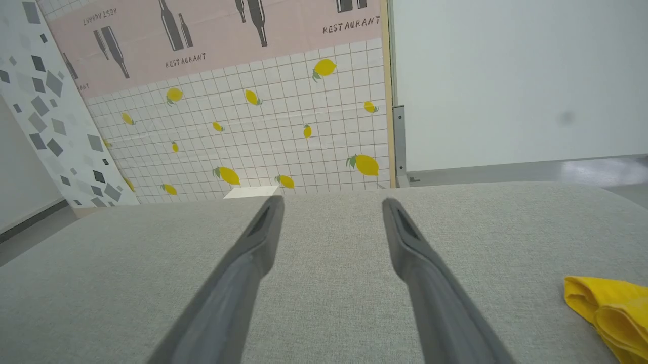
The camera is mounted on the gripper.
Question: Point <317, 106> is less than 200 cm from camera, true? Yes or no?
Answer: Yes.

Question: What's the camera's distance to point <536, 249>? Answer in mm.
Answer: 256 mm.

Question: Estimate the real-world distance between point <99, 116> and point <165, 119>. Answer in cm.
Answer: 34.9 cm.

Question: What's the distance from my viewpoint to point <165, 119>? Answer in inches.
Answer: 40.0 in.

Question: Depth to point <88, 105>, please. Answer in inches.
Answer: 41.6 in.

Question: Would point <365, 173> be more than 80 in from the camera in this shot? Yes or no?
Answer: No.

